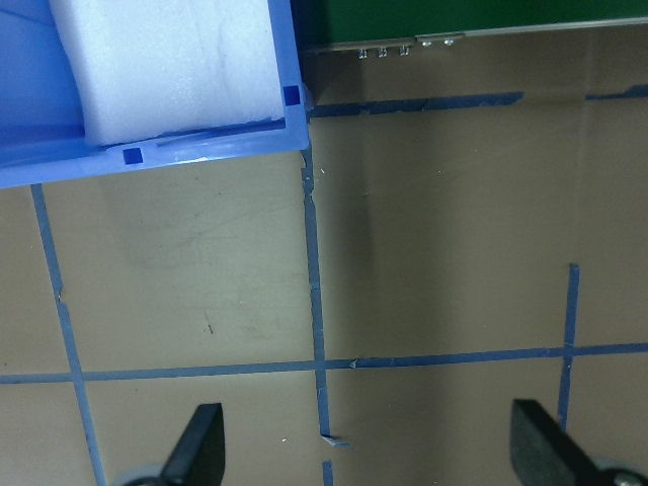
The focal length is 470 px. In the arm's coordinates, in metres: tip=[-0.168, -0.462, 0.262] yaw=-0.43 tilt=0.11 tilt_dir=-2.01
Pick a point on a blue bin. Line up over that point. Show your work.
Blue bin: at (44, 149)
Spot straight below the gripper: (342, 240)
Gap right in the picture ≈ -0.209 m
Gap up in the picture ≈ 0.088 m
Picture right, in the arm's axes = (cos(yaw), sin(yaw)) = (cos(-0.43), sin(-0.43)) = (0.909, -0.417)
Picture up, in the arm's axes = (-sin(yaw), cos(yaw)) = (0.417, 0.909)
Move = gap right * picture right + gap up * picture up = -0.209 * (0.909, -0.417) + 0.088 * (0.417, 0.909) = (-0.153, 0.167) m
Goal = tip + move = (-0.168, -0.462) + (-0.153, 0.167) = (-0.321, -0.295) m
Distance to move = sqrt((-0.153)^2 + 0.167^2) = 0.226 m
Lined up before moving (within 0.02 m)? 0.226 >= 0.02, so no
